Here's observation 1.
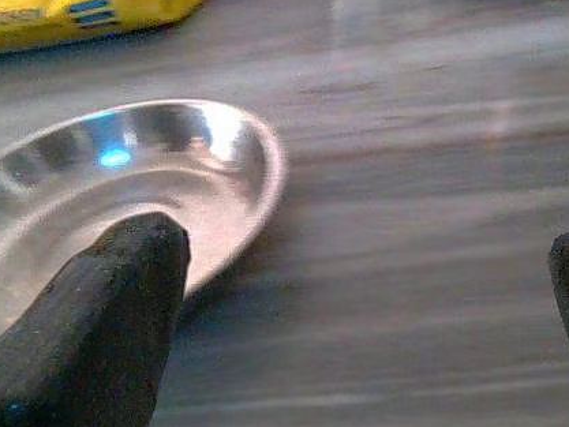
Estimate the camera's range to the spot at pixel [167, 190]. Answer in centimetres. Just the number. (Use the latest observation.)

25.6

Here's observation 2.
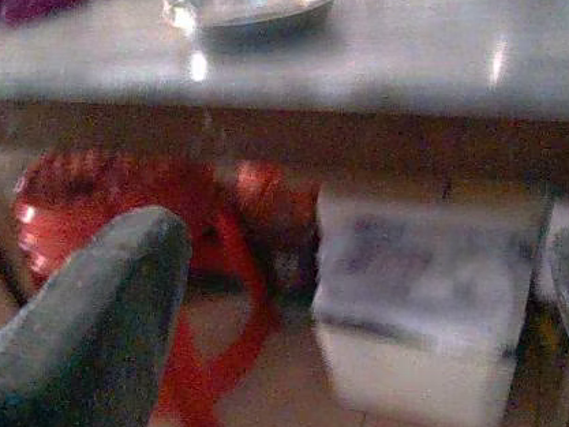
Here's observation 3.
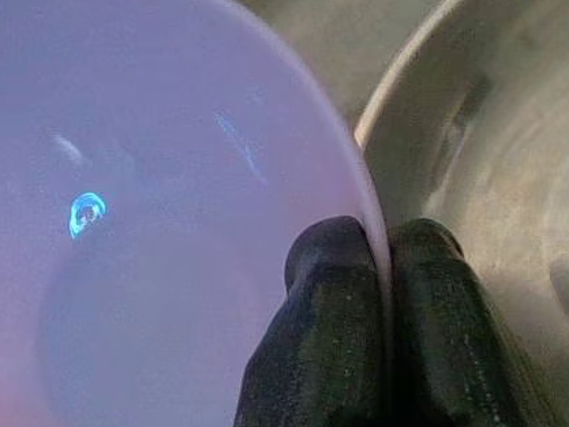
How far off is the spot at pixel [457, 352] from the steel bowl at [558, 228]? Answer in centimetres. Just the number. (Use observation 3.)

8.5

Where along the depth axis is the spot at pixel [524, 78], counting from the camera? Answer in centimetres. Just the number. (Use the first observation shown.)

28.8

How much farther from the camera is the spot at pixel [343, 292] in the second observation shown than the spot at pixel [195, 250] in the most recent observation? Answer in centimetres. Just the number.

72.3

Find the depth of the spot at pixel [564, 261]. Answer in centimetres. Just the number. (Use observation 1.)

9.7

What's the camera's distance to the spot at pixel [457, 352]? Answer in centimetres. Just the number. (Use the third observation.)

6.2

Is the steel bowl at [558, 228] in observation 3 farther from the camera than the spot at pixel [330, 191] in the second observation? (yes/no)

No.

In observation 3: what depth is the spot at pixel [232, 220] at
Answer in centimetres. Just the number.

13.1

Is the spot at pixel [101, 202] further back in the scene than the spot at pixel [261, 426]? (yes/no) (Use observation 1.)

Yes.

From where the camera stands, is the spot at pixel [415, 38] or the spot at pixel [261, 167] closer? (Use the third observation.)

spot at pixel [261, 167]

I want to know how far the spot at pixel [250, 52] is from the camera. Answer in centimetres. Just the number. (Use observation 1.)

39.3

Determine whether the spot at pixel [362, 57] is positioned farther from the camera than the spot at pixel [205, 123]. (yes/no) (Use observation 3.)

Yes.

